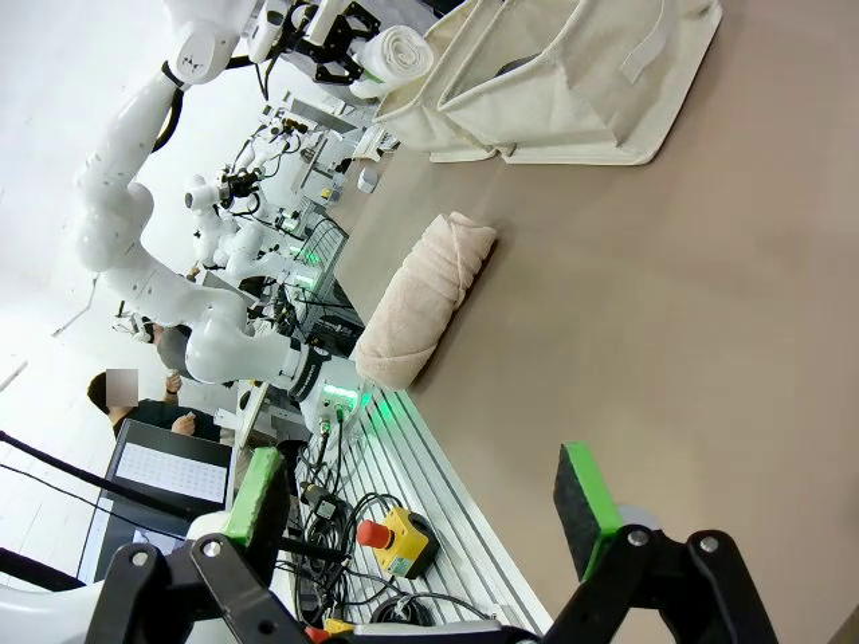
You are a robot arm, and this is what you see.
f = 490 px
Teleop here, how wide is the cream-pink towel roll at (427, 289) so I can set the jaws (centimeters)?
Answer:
7.8
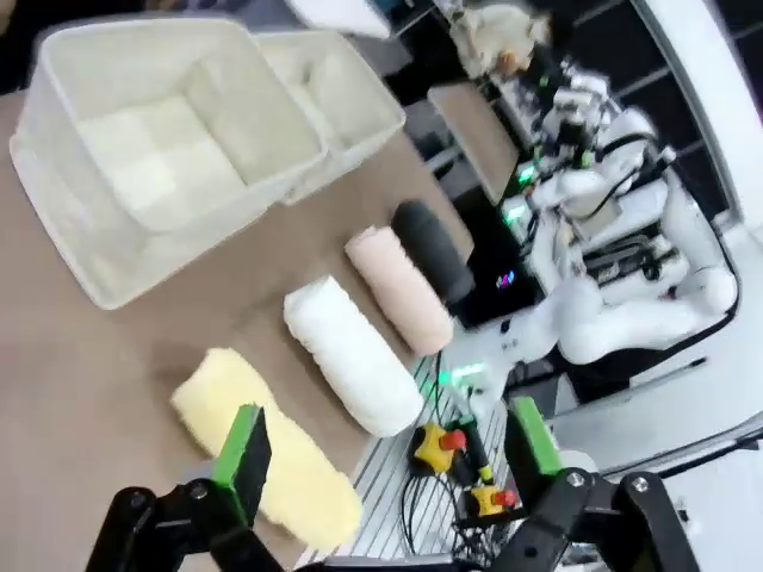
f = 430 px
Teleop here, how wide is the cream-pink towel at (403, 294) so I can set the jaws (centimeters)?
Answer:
8.1
